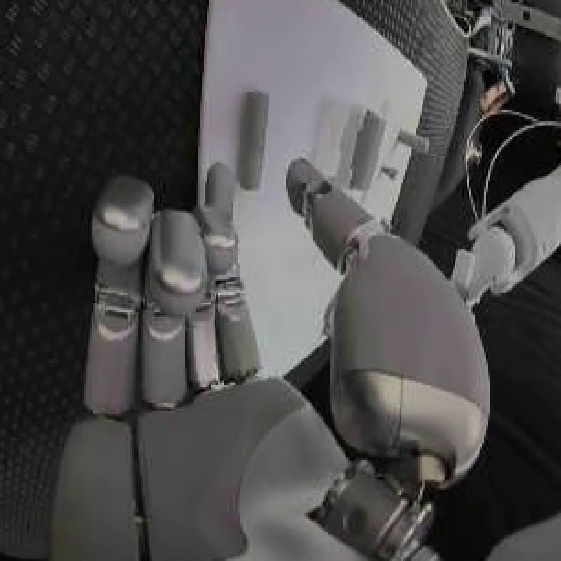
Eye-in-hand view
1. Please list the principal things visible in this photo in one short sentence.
The photo shows a robotic hand, a flat board with small bars and pegs on it, a dark textured surface, thin cables and part of another mechanical device.
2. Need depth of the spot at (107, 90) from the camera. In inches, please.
3.2 inches.
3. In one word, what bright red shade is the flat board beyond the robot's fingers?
White
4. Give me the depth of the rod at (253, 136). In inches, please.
5.3 inches.
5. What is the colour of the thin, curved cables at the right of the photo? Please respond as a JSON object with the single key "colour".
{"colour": "white"}
